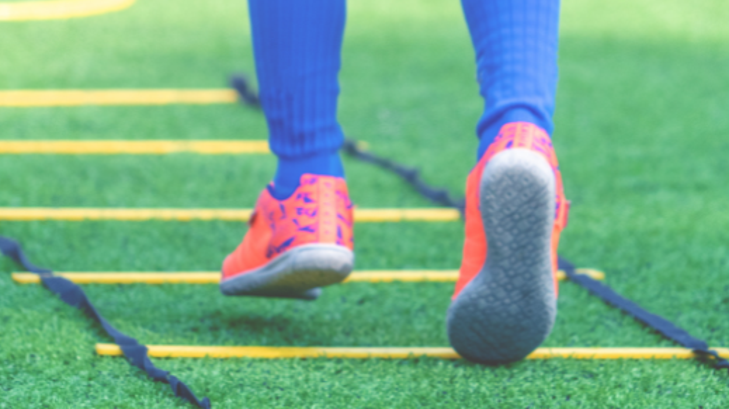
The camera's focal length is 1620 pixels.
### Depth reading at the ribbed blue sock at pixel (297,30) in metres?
1.36

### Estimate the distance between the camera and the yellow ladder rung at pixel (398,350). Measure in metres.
1.37

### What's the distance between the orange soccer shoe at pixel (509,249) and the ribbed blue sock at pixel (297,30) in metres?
0.27

